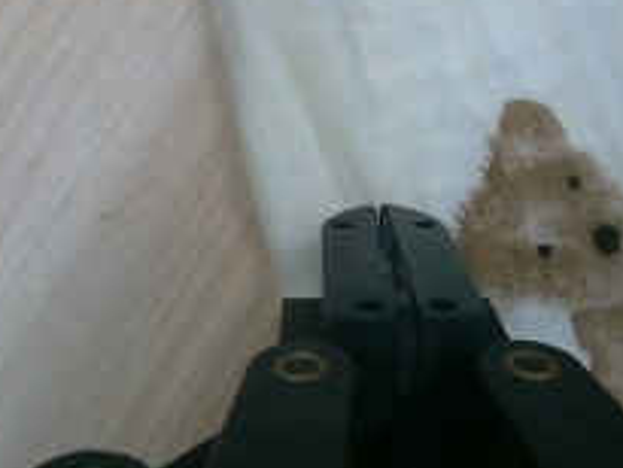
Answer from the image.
camera depth of the folded cream cloth seen at [414, 47] (meters) = 0.11
more distant of pixel [478, 95] / pixel [360, 338] = pixel [478, 95]
pixel [271, 396] depth estimate (meters) = 0.07
pixel [518, 186] camera distance (meters) = 0.11
camera-to-pixel [153, 183] distance (meters) = 0.12
